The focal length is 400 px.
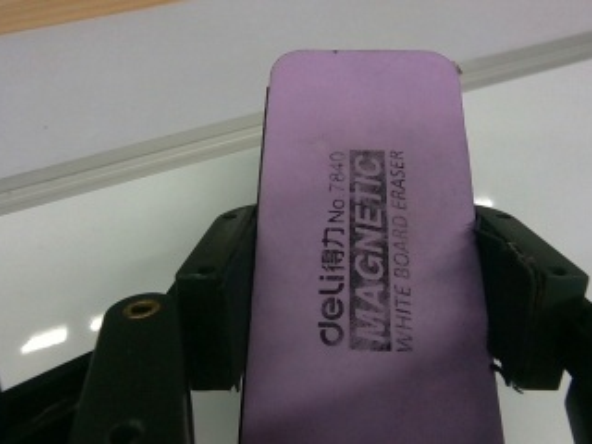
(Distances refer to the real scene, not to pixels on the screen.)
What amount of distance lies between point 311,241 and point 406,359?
1.14 inches

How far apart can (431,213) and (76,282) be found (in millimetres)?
134

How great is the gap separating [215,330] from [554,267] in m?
0.058

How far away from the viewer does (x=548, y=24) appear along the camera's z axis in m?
0.223

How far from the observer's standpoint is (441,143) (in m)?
0.088

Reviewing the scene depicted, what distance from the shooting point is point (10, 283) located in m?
0.155

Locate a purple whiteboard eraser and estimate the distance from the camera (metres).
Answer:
(367,241), 0.081 metres

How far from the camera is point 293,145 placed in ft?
0.297

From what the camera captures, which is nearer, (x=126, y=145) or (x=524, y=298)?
(x=524, y=298)

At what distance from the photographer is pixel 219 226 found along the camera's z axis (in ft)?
0.278

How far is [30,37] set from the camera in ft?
0.755

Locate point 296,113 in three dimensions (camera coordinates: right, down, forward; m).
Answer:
(0.000, -0.025, 0.093)

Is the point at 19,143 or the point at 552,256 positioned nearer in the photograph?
the point at 552,256

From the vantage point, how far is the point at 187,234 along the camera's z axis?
16.2 centimetres

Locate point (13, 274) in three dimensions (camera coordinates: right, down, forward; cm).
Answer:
(-10.5, 2.0, 15.6)

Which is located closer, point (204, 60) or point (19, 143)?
point (19, 143)

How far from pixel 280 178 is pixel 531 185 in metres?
0.134

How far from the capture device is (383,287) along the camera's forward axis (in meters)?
0.077
